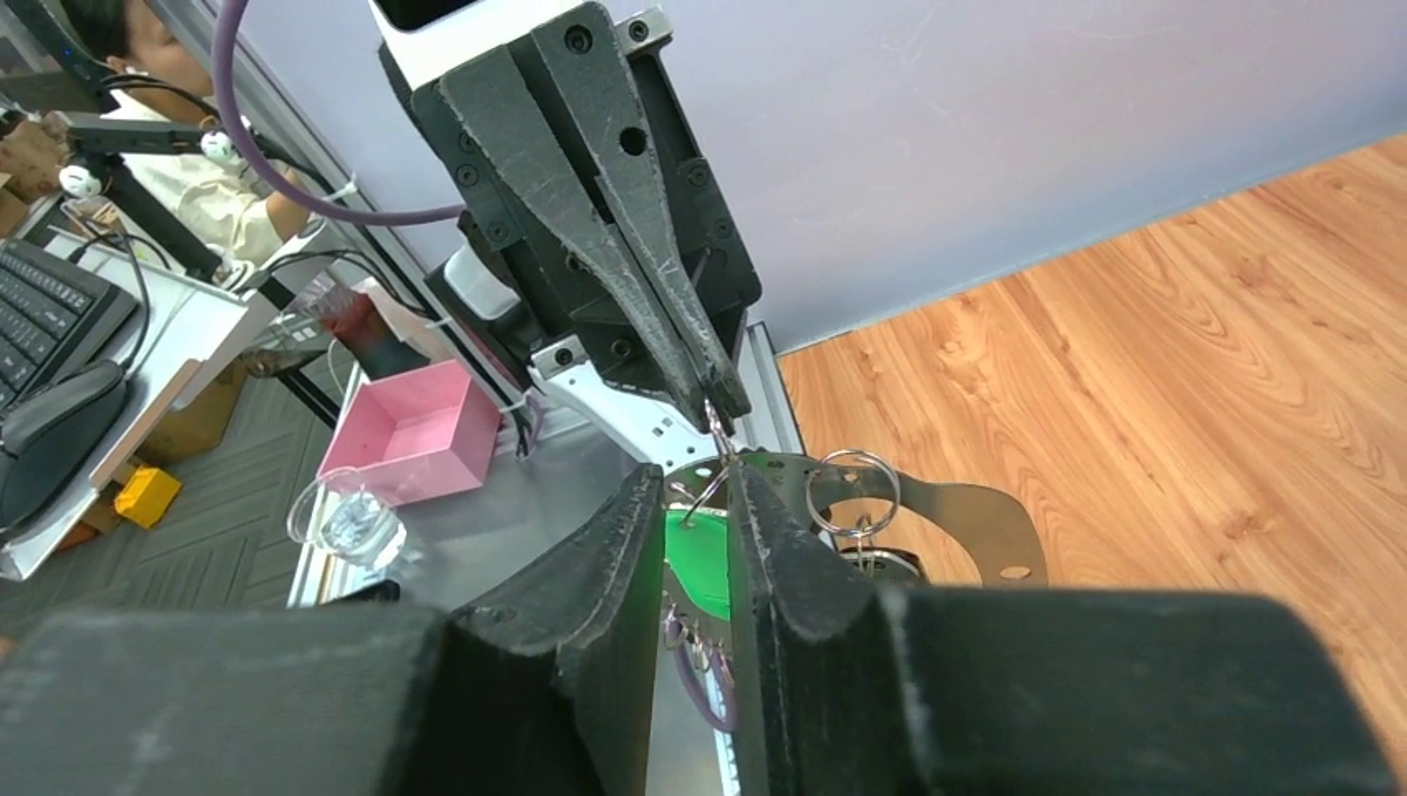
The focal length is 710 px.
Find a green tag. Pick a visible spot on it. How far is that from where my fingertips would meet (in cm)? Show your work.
Where the fingertips would meet: at (667, 480), depth ≈ 14.9 cm
Green tag: at (696, 539), depth ≈ 16.1 cm
Ahead = object depth - fingertip depth = 16.1 - 14.9 = 1.2 cm
Right of the fingertips ≈ 0.6 cm
Down from the fingertips ≈ 1.5 cm
Total distance = √(ahead² + right² + down²) = √(1.2² + 0.6² + 1.5²) = 2.0 cm
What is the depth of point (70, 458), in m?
0.377
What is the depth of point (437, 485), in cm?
78.7
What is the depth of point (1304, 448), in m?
0.526
